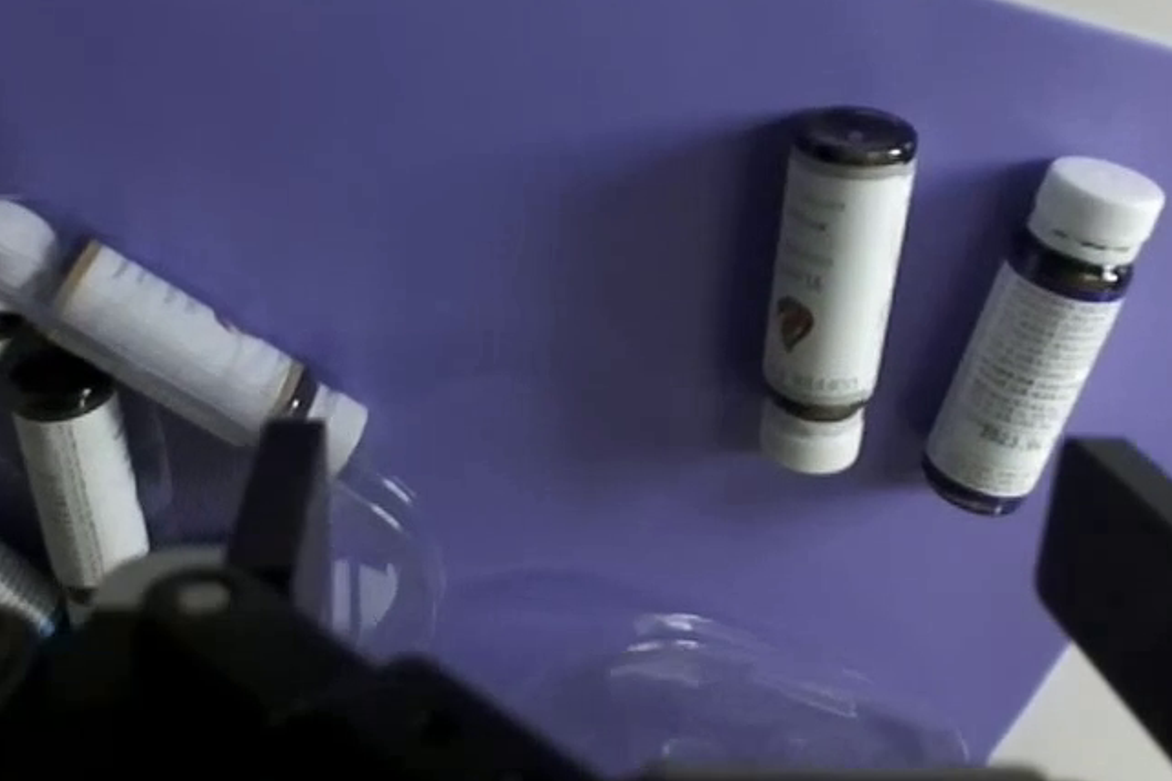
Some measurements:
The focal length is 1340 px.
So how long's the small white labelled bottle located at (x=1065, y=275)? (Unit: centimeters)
approximately 8.0 centimeters
